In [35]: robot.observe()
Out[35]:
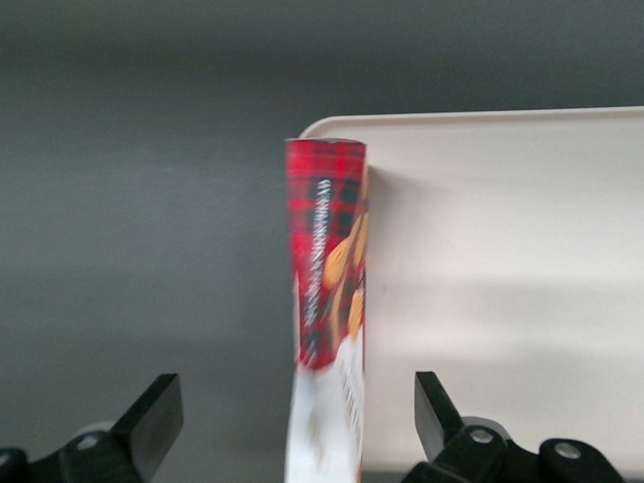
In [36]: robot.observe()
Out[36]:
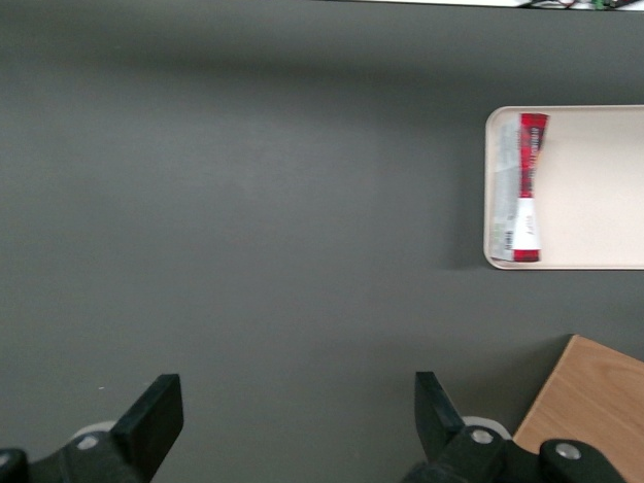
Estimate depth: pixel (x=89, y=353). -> about 0.706m
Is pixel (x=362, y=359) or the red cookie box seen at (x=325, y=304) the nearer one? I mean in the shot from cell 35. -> the red cookie box seen at (x=325, y=304)
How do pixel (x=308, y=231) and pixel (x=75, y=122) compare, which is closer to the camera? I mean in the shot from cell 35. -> pixel (x=308, y=231)
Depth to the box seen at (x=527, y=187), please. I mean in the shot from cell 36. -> about 0.569m
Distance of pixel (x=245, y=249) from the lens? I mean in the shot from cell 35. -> about 0.314m
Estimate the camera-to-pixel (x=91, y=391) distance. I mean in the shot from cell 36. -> about 0.709m
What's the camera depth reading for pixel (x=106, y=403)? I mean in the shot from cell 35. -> about 0.330m
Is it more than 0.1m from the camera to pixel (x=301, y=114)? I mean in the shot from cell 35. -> yes
